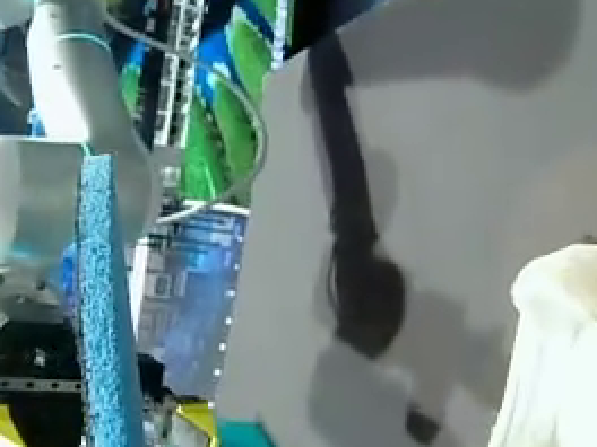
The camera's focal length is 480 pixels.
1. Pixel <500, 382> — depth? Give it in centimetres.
32.1 cm
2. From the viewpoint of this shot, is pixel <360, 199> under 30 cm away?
Nope
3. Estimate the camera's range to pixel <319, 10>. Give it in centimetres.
256.7 cm
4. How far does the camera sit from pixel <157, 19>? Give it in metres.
2.251 m
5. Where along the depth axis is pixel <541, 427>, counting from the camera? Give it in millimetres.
212 mm
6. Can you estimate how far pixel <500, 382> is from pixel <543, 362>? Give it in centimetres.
12.3 cm
